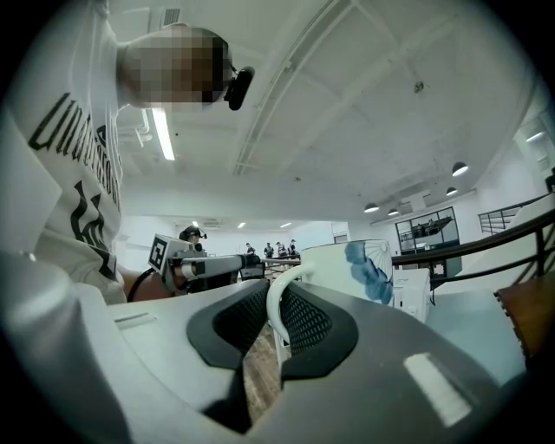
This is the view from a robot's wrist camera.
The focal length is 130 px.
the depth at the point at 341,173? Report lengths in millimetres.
4328 millimetres
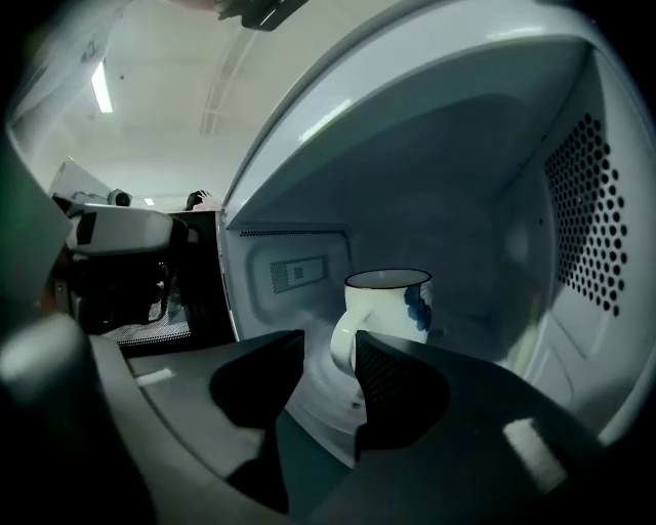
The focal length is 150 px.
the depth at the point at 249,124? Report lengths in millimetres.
2320 millimetres
